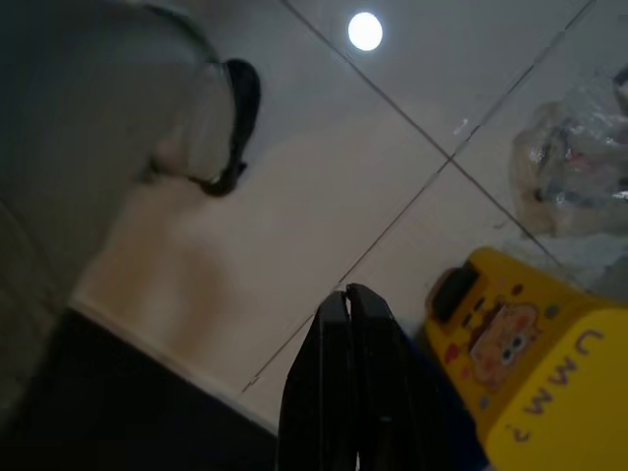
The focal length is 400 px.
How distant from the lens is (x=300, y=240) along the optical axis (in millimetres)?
653

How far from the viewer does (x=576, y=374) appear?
0.419 meters

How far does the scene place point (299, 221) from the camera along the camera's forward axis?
64.3 centimetres

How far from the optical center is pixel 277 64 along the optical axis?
0.573 metres

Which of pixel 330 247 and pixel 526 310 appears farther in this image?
pixel 330 247

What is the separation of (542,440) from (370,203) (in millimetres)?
379

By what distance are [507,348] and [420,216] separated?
0.801 feet

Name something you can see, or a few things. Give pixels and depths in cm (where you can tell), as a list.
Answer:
- clear plastic bag (578,168)
- yellow box (534,342): 45.0 cm

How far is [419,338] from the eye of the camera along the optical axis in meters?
0.714

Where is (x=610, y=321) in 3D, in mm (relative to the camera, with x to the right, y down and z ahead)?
(299, 91, 400)

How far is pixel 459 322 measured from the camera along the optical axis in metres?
0.612

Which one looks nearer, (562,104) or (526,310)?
(526,310)

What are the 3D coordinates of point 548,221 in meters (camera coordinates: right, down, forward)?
(0.386, -0.016, 0.654)

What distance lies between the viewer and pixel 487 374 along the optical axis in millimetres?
502

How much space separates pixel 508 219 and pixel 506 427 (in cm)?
33.9

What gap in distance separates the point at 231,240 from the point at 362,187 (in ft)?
0.747

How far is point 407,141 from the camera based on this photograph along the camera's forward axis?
2.023 ft
